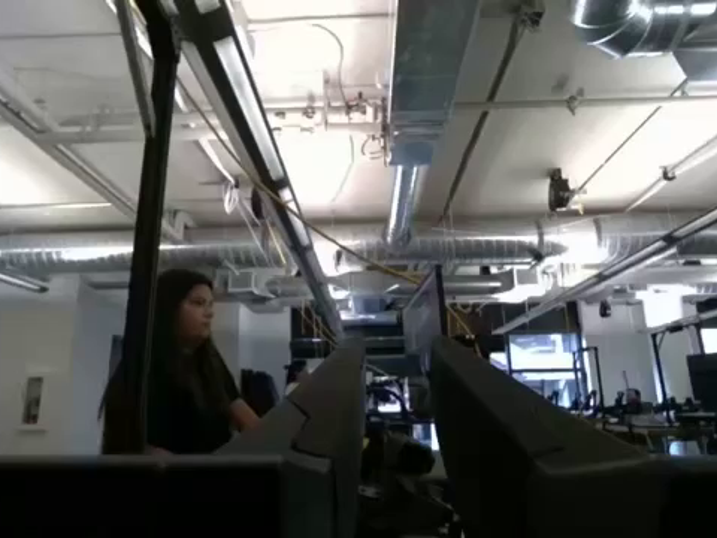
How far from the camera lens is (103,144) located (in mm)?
3192

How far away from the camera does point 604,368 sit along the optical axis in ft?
16.527

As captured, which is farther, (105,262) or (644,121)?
(105,262)

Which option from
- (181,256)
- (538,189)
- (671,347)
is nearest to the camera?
(538,189)

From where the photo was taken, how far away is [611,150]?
3.422 metres

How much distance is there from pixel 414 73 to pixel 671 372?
14.596ft

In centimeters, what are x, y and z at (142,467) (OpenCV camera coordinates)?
(-1.5, 1.4, 3.4)

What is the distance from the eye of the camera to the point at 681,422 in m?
3.758

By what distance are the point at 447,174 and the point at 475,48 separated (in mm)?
1243

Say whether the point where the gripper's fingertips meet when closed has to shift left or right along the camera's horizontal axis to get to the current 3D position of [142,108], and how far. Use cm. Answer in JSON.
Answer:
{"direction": "left", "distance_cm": 40.1}

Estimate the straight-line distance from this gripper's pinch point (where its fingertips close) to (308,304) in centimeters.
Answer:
524.4

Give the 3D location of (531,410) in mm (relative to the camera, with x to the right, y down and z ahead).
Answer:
(25, 21, 70)

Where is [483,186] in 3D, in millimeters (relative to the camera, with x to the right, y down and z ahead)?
(1000, -666, 3895)

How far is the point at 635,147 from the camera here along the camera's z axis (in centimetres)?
339.2

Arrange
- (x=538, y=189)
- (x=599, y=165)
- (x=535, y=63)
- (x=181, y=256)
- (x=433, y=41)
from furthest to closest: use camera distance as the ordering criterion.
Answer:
(x=181, y=256) → (x=538, y=189) → (x=599, y=165) → (x=535, y=63) → (x=433, y=41)

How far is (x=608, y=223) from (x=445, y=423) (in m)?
4.673

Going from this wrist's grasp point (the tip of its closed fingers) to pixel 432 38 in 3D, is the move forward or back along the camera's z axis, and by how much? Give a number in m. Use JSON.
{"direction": "forward", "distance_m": 1.879}

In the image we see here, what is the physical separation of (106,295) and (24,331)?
2.665 ft

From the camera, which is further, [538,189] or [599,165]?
[538,189]

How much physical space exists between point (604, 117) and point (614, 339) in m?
2.931

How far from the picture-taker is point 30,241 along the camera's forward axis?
4.172 metres

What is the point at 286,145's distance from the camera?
330.8 centimetres

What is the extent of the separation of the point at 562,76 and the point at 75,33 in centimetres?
259.5

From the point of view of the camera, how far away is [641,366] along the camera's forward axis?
498.9 cm

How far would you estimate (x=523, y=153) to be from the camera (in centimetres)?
346.7

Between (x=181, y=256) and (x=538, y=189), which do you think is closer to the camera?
(x=538, y=189)

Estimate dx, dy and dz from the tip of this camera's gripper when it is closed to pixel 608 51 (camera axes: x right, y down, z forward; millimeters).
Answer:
(1081, -968, 1998)
